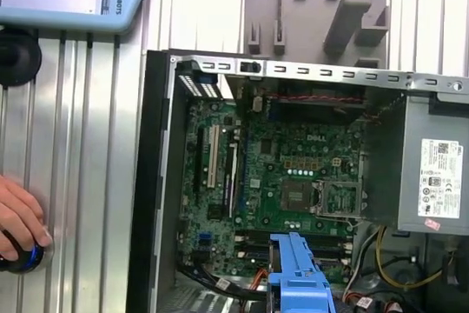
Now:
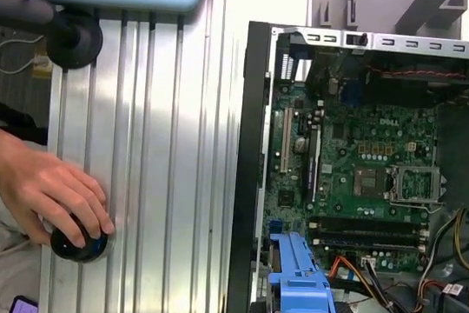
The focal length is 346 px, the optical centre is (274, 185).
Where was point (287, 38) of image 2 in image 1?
[189, 64]
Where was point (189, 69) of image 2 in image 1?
[125, 86]
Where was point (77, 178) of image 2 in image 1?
[12, 193]
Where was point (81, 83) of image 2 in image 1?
[20, 100]
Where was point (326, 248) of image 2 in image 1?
[253, 260]
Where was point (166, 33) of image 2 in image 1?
[103, 51]
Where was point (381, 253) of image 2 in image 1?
hidden
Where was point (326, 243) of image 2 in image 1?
[251, 256]
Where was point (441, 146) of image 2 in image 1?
[368, 161]
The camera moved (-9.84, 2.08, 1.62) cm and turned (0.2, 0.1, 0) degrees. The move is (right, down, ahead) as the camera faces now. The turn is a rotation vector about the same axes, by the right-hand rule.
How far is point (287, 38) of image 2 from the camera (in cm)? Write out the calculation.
Same point in image 1: (189, 64)
Lens distortion: small
Corrected for the turn = (189, 64) rotated by (-0.2, -0.1, 0) degrees = (188, 65)
Disparity in x = 188 - 287 = -99 px
Pixels from centre = 188 - 274 = -86 px
Depth = (focal length * move right - pixels from centre * move ahead) / disparity = (346 * (-9.84) - (-86) * 1.62) / (-99) = (-3404.64 - (-139.32)) / (-99) = -3265.32 / (-99) = 33.0 cm
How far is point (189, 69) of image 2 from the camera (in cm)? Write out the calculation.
Same point in image 1: (125, 86)
Lens distortion: small
Corrected for the turn = (125, 86) rotated by (-0.2, -0.1, 0) degrees = (124, 87)
Disparity in x = 124 - 189 = -65 px
Pixels from centre = 124 - 274 = -150 px
Depth = (focal length * move right - pixels from centre * move ahead) / disparity = (346 * (-9.84) - (-150) * 1.62) / (-65) = (-3404.64 - (-243)) / (-65) = -3161.64 / (-65) = 48.6 cm
